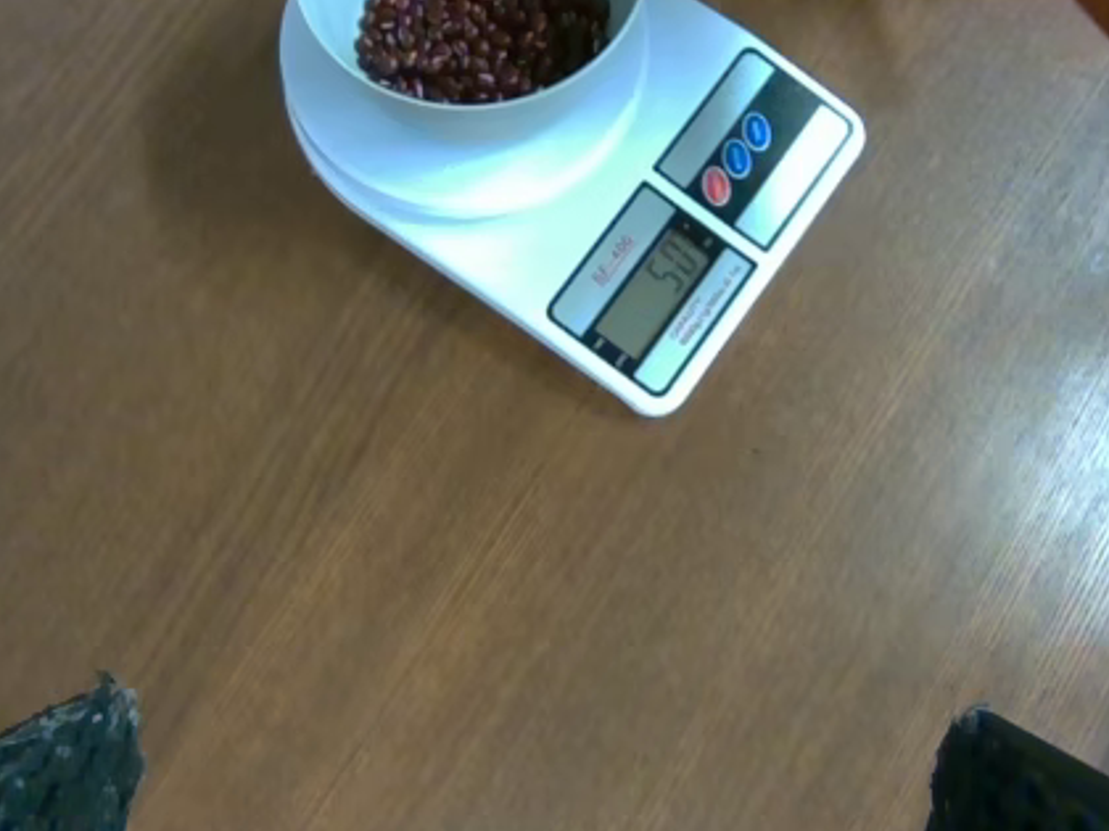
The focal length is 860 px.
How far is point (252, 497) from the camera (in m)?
0.334
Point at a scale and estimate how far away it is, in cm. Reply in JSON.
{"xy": [616, 222], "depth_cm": 33.1}
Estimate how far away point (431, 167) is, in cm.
31.6
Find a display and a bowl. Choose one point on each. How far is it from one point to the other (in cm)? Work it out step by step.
Display: pixel (669, 275), depth ~ 33.1 cm
Bowl: pixel (500, 120), depth ~ 28.8 cm
Gap in the image plane ~ 7.7 cm
Depth gap = 33.1 - 28.8 = 4.3 cm
Straight-line distance = sqrt(gap in the image plane**2 + depth gap**2) = sqrt(7.7**2 + 4.3**2) = 8.8 cm
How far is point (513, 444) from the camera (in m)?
0.337
